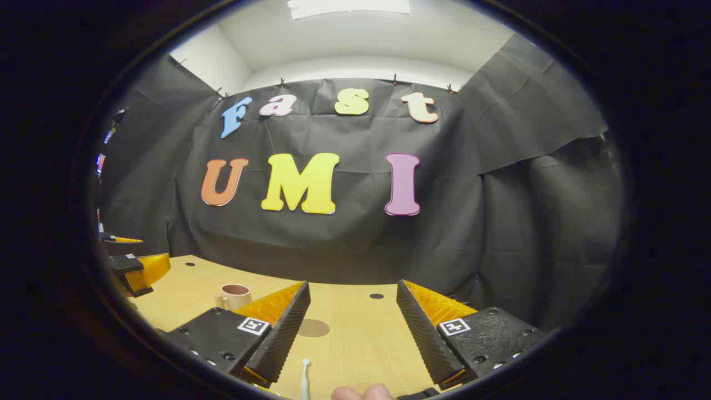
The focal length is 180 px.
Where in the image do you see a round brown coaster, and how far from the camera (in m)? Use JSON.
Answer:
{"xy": [313, 328], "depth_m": 0.343}

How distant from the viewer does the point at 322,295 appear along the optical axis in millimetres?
570

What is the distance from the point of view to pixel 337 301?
52.8 cm

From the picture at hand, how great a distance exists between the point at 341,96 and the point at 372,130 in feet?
1.293

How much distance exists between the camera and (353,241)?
73.0cm

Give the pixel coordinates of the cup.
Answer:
[234, 295]

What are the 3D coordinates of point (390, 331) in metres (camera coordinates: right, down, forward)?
(0.087, 0.369, 0.342)

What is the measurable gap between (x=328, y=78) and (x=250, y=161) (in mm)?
913

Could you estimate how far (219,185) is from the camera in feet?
2.627

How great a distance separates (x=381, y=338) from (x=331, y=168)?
2.541 ft

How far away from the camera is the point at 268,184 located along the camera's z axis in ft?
2.623

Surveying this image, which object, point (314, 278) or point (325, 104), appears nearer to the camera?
point (314, 278)

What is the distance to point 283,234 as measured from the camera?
0.729m

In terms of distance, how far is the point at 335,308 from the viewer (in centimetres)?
47.9

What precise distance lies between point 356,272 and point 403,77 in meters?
1.562

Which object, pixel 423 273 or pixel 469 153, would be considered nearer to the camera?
pixel 423 273

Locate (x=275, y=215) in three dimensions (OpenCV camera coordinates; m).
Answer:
(-0.374, 0.056, 0.753)

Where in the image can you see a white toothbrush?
(304,379)

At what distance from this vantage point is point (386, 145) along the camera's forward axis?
2.784 ft

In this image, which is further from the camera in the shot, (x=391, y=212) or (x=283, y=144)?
(x=283, y=144)
